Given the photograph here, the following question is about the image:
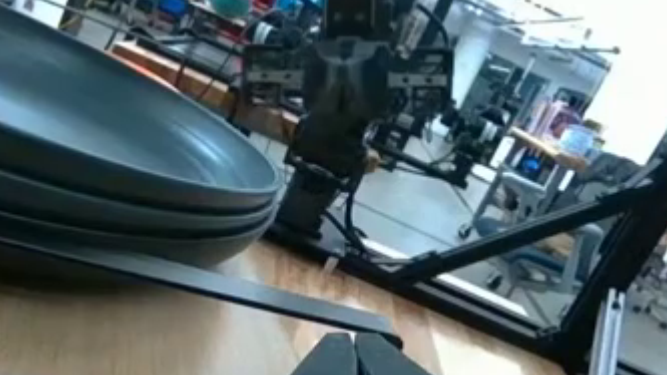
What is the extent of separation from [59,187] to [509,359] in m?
0.662

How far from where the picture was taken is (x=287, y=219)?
0.763 m

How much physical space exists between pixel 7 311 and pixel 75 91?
161 mm

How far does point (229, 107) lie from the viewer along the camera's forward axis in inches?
69.76

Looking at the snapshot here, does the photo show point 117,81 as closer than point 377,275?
Yes

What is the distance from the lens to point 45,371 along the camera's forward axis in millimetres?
143

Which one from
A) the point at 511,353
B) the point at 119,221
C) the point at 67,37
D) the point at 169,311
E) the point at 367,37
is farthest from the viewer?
the point at 511,353

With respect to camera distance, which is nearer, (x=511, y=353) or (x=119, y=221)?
(x=119, y=221)

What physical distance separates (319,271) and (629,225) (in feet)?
1.158

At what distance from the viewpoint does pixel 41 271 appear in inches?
6.35

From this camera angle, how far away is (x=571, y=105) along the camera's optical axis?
15.323 feet

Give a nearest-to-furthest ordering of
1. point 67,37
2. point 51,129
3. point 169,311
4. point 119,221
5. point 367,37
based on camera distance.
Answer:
point 119,221
point 169,311
point 51,129
point 67,37
point 367,37

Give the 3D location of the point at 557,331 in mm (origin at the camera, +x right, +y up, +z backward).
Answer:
(268, -174, -778)

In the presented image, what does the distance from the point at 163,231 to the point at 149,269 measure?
11 mm

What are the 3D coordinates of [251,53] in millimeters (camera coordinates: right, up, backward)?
(-77, 123, -614)

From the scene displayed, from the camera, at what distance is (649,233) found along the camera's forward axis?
742 mm

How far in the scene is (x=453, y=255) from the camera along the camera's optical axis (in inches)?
30.64

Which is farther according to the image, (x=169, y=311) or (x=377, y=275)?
(x=377, y=275)

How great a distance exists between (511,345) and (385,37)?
392 mm

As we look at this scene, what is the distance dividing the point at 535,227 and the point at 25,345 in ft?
2.229

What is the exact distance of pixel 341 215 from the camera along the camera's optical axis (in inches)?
31.61

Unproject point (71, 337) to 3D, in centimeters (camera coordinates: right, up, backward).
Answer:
(-6.7, -3.8, -16.0)

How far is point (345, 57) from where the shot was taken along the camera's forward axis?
0.582 metres
